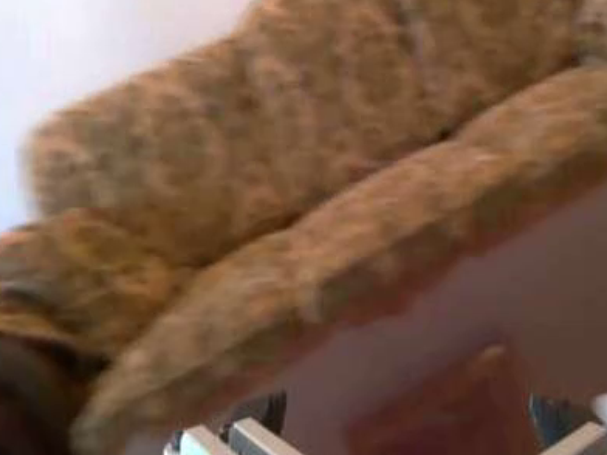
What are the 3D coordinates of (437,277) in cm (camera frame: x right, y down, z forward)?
(18.3, 5.1, 67.1)

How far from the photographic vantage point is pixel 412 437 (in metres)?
0.421

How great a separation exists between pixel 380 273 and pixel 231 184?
710 millimetres

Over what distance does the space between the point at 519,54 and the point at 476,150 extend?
0.479m

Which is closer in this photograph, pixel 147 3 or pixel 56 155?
pixel 56 155

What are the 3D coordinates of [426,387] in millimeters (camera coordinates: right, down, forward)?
(119, 116, 474)

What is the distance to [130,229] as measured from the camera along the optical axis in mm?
1647

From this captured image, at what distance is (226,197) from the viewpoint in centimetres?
164.2

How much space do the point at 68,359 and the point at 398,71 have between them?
1.114 metres

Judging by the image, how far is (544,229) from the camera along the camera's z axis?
0.622m

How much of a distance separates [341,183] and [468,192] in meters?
0.596

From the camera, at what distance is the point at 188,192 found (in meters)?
1.647

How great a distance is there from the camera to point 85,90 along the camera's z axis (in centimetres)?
193.5

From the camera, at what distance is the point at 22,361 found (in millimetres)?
1167

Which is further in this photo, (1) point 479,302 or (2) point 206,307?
(2) point 206,307

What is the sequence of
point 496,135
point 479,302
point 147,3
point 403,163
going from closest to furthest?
point 479,302
point 496,135
point 403,163
point 147,3

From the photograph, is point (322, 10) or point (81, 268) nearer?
point (81, 268)

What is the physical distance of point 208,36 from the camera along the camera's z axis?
6.290ft

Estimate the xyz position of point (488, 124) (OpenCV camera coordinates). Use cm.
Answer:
(54.2, -22.8, 142.3)

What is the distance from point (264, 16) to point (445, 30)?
1.942ft

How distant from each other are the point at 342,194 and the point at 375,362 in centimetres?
99.9

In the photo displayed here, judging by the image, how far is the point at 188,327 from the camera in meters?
1.191

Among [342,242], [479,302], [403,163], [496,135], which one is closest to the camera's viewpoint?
[479,302]
